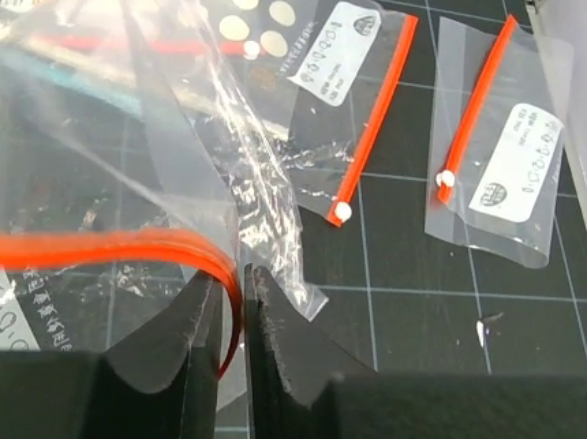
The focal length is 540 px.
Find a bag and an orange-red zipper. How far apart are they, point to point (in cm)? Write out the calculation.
Bag: pixel (498, 122), depth ≈ 53.4 cm
Orange-red zipper: pixel (389, 87), depth ≈ 51.7 cm
Difference in the image plane ≈ 11.9 cm
Depth difference = 53.4 − 51.7 = 1.7 cm
Distance = √(difference in the image plane² + depth difference²) = √(11.9² + 1.7²) = 12.0 cm
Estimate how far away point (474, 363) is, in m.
0.444
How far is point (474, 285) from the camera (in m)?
0.471
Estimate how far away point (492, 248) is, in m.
0.487
